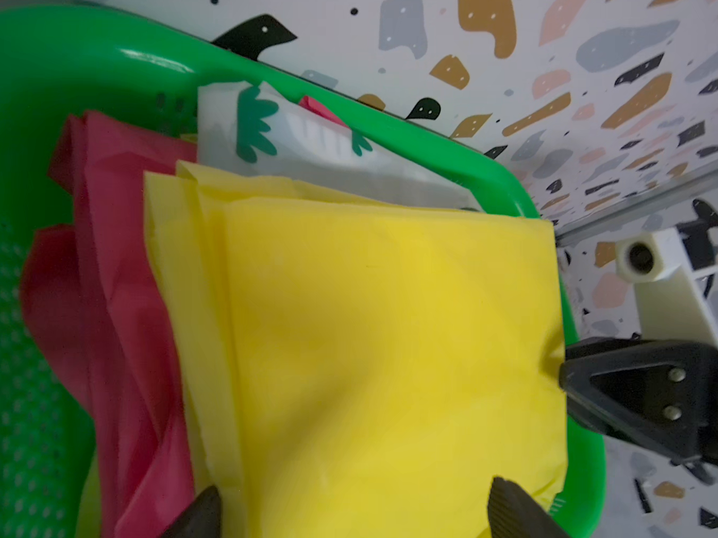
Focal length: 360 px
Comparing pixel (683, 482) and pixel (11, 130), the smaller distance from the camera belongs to pixel (11, 130).
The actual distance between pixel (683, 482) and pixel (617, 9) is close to 26 in.
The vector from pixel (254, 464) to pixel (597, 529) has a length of 21 in.
